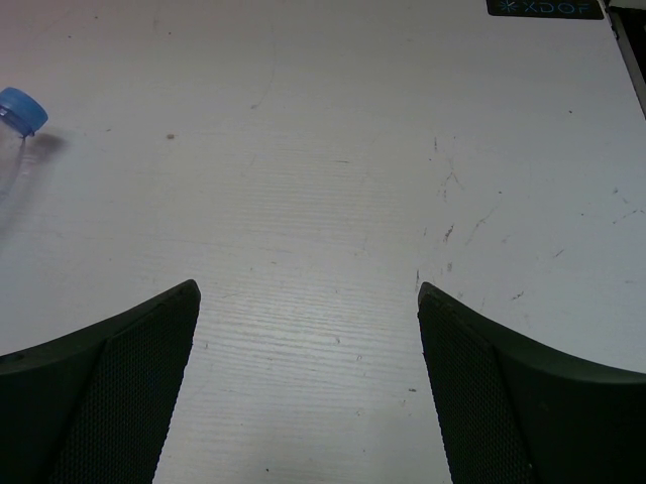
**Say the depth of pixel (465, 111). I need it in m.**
~0.329 metres

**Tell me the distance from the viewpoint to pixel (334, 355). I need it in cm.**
~24.0 centimetres

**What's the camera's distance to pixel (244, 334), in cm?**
~24.8 centimetres

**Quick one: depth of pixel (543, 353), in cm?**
~8.3 centimetres

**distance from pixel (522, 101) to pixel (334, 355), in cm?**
~26.7 centimetres

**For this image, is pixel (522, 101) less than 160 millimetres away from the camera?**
Nope

